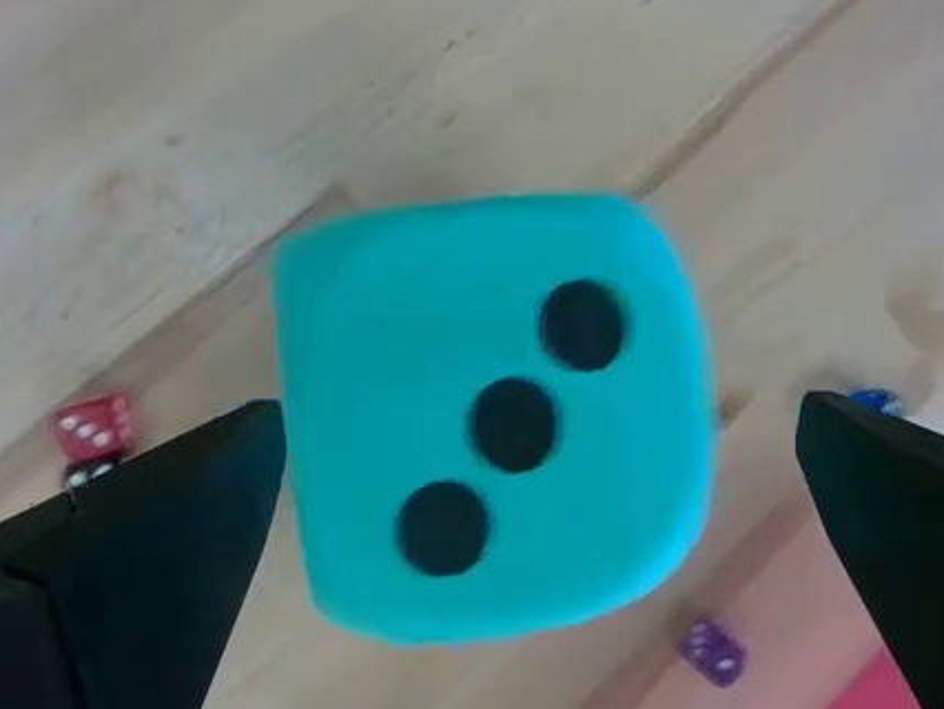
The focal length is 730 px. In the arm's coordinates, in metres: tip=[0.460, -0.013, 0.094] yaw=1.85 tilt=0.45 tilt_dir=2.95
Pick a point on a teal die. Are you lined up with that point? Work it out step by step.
Teal die: at (490, 337)
Where the gripper would land: (529, 425)
Offset right in the picture ~ -0.007 m
Offset up in the picture ~ 0.016 m
Picture right, in the arm's axes = (cos(yaw), sin(yaw)) = (cos(1.85), sin(1.85)) = (-0.276, 0.961)
Picture up, in the arm's axes = (-sin(yaw), cos(yaw)) = (-0.961, -0.276)
Move = offset right * picture right + offset up * picture up = -0.007 * (-0.276, 0.961) + 0.016 * (-0.961, -0.276) = (-0.013, -0.011) m
Goal = tip + move = (0.460, -0.013) + (-0.013, -0.011) = (0.447, -0.024) m
Distance to move = sqrt((-0.013)**2 + (-0.011)**2) = 0.017 m
Lined up (within 0.02 m)? 0.017 < 0.02, so yes
